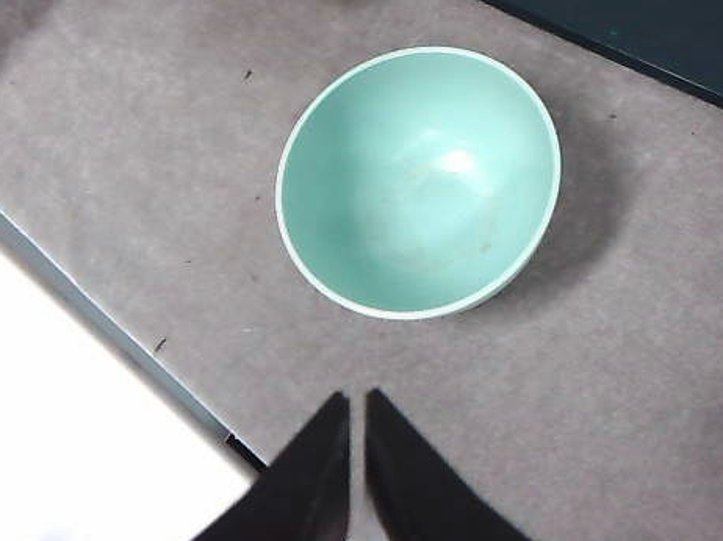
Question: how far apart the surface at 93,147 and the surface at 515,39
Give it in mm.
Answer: 250 millimetres

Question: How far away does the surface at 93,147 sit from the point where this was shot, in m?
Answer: 0.418 metres

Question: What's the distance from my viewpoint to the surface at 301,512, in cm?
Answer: 8.3 centimetres

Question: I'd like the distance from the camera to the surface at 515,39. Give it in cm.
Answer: 35.3 centimetres

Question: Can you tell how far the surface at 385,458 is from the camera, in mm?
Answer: 96 millimetres

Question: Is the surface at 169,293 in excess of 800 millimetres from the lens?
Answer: No

